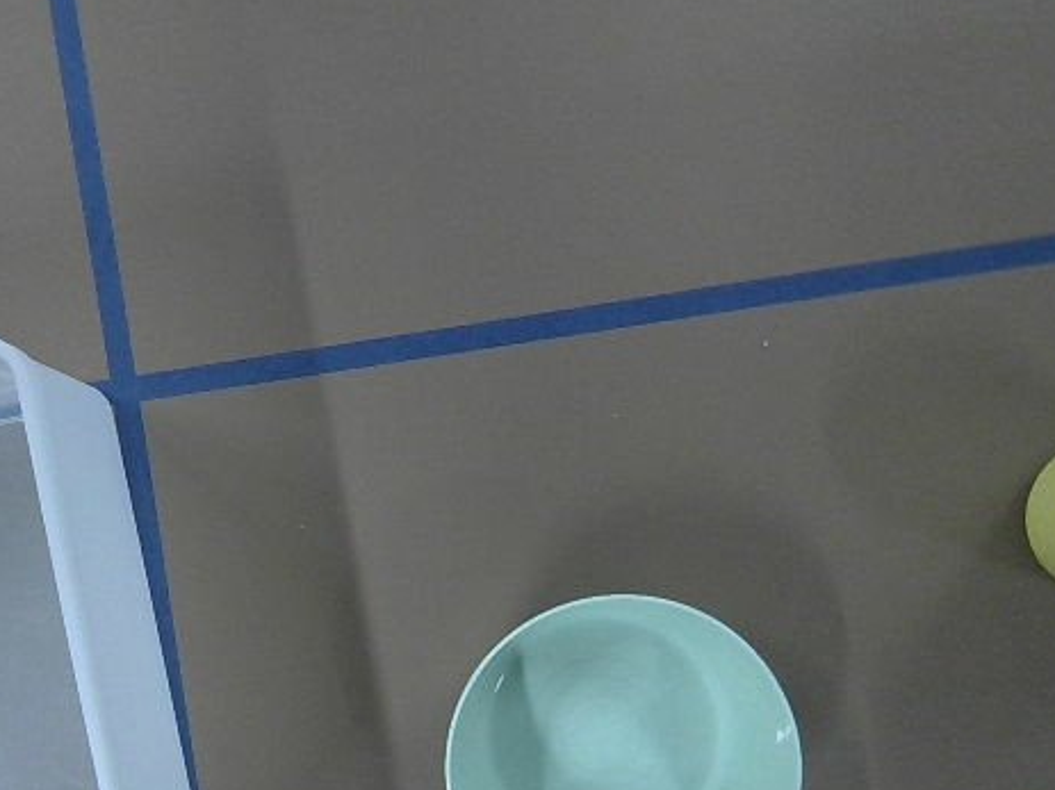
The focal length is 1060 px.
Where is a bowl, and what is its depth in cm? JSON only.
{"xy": [627, 752], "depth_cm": 40.2}
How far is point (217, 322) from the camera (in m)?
0.40
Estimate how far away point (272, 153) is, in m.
0.40
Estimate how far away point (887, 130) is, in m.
0.39
